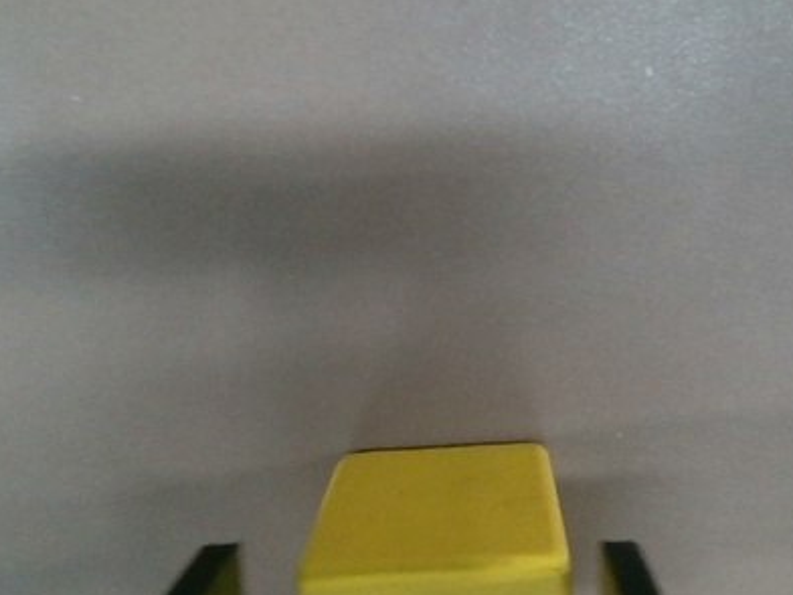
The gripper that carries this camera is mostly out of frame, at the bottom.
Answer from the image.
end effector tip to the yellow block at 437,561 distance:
1.0in.
